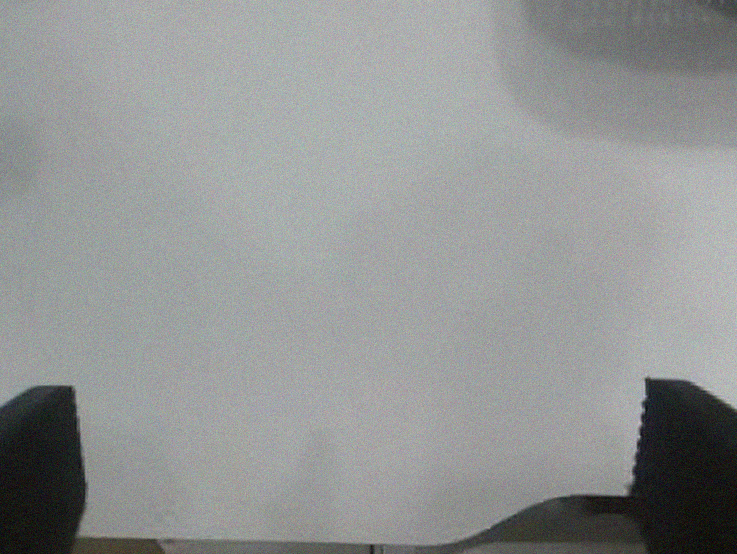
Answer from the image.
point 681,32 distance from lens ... 26.1 cm
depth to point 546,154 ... 27.2 cm
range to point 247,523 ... 27.3 cm
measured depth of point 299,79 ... 26.5 cm
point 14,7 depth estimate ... 25.8 cm
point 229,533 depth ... 27.3 cm
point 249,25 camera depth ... 26.2 cm
